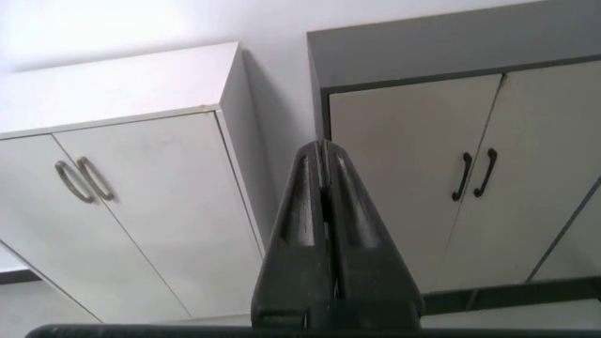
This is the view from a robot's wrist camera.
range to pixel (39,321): 0.947 meters
